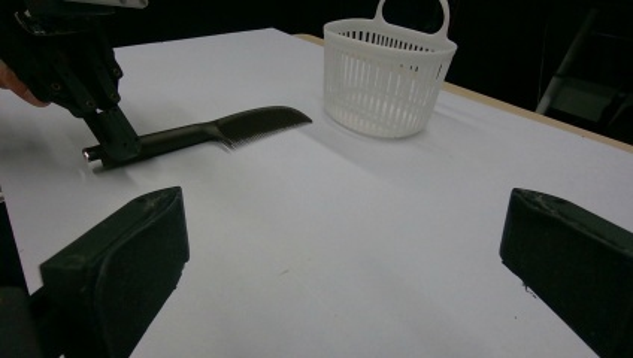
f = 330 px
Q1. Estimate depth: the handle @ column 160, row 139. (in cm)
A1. 29 centimeters

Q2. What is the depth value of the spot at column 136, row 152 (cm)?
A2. 27 centimeters

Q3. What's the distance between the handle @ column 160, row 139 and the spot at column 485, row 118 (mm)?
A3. 375 millimeters

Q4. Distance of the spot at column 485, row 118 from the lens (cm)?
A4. 41 centimeters

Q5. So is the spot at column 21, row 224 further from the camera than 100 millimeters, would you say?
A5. yes

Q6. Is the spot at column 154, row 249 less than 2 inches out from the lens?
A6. no

